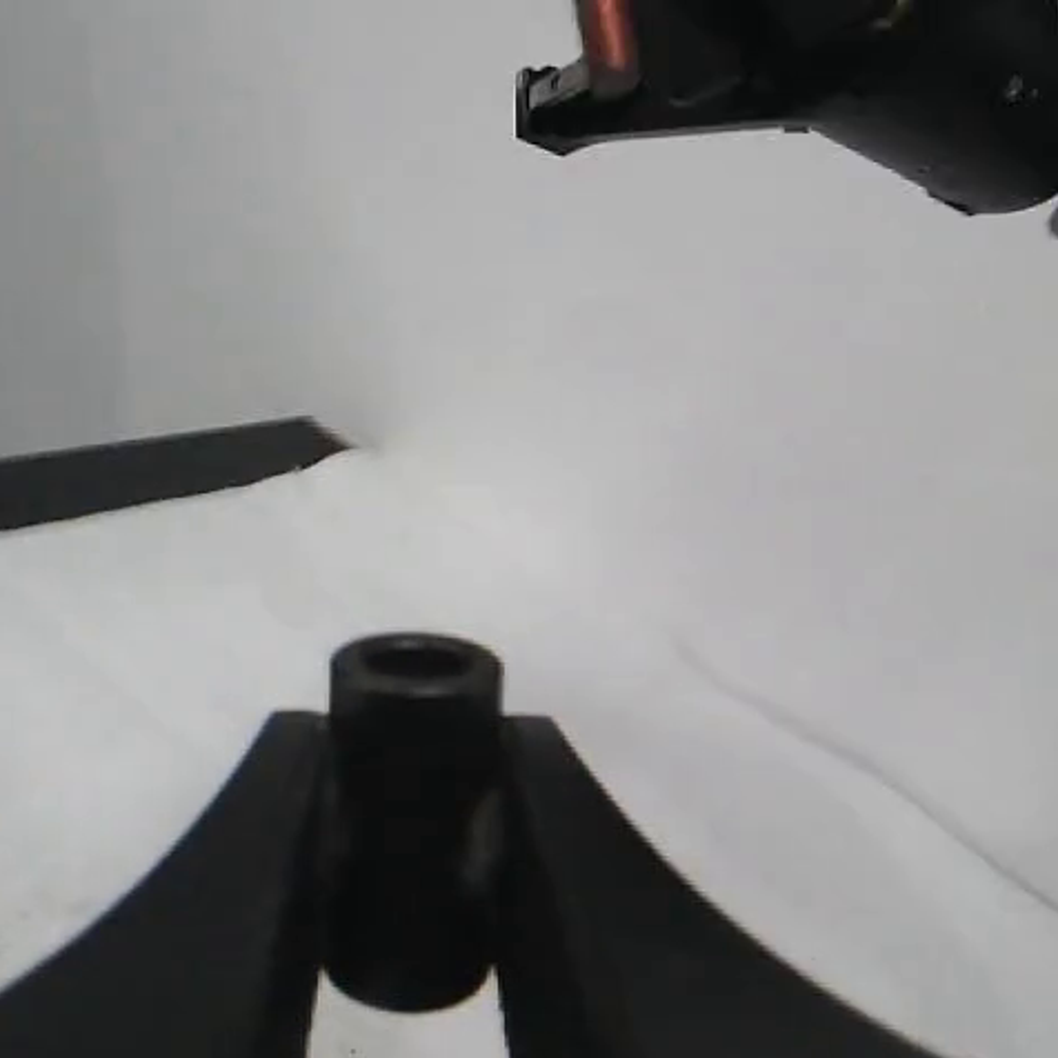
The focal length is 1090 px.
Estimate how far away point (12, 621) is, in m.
0.542
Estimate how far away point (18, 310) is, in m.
1.015
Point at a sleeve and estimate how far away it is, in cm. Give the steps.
Position in the image: (416, 823)
Edges: (413, 1012), (419, 634)
Size in the image = sqrt((419 - 413)**2 + (1012 - 634)**2) = 378 px
Real size ~ 3.6 cm
Distance from the camera = focal length * real size / size in the image = 1090 * 3.6 / 378 = 10.4 cm
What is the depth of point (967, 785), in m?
0.639
